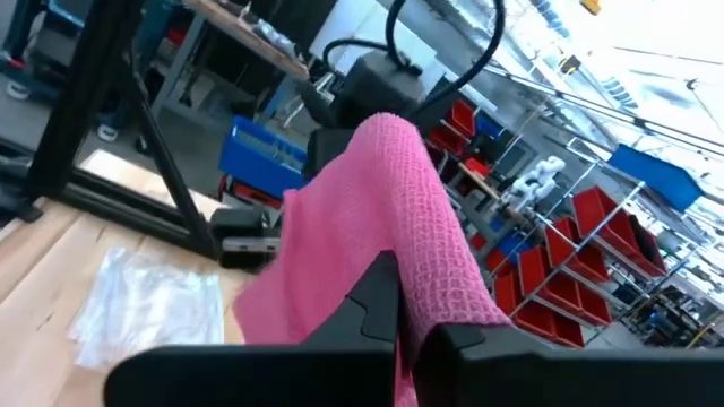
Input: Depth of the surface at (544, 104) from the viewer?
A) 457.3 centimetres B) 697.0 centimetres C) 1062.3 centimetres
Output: A
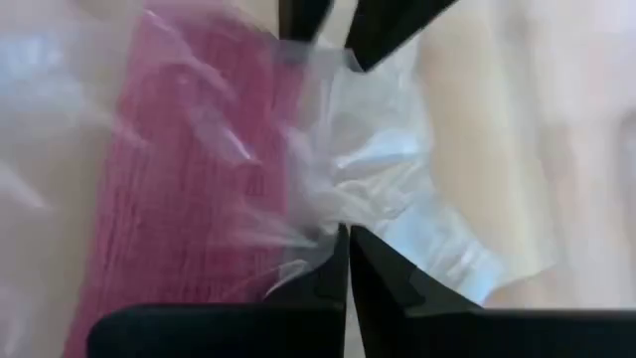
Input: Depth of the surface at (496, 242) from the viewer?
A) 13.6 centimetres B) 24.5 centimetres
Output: A
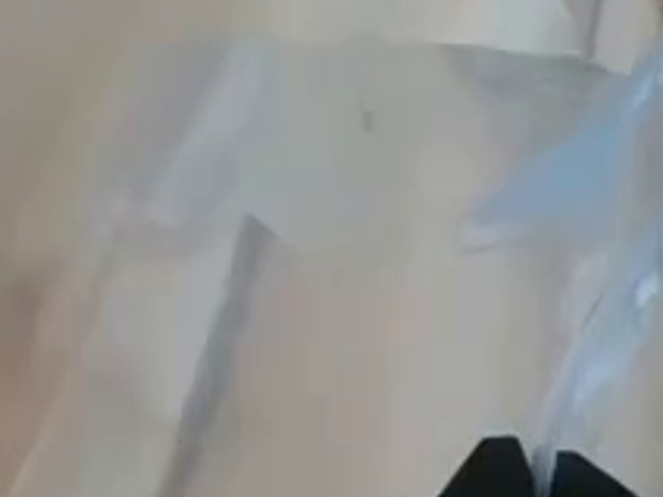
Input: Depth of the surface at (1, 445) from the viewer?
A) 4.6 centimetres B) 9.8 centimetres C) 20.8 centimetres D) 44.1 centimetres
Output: C
